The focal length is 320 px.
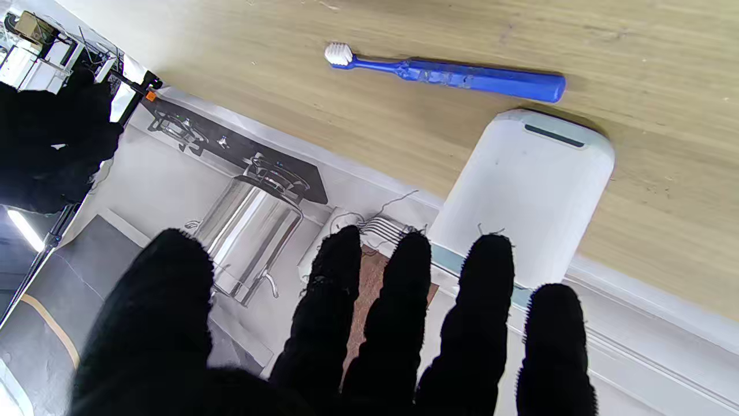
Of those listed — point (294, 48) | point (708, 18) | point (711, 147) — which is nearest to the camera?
point (708, 18)

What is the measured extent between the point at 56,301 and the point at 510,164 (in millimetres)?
1198

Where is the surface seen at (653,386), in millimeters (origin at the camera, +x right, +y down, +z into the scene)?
(416, 237, 442)

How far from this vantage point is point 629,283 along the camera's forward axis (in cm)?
43.7

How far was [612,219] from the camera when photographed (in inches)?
12.00

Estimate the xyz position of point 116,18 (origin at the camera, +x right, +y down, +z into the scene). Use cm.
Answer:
(-40.3, -33.1, 50.9)

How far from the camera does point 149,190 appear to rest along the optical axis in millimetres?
886

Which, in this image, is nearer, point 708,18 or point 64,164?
point 708,18

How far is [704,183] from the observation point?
0.199 m

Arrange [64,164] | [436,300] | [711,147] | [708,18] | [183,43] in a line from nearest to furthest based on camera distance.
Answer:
[708,18] → [711,147] → [64,164] → [183,43] → [436,300]

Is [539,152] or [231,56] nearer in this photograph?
[539,152]

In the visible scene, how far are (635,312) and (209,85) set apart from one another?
2.718 feet

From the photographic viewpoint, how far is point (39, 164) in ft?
0.750

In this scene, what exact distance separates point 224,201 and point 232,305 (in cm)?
25.2

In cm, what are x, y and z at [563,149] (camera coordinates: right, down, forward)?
(13.0, -4.5, 20.2)

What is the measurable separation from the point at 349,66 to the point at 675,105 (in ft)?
0.716

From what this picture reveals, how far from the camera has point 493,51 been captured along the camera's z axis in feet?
0.621

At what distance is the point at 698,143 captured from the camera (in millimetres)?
173

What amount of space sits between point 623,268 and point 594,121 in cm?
31.0

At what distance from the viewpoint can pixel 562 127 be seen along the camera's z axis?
0.207 m

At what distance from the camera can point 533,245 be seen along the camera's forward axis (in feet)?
0.640

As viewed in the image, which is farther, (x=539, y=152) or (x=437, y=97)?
(x=437, y=97)

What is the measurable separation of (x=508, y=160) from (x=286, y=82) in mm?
311
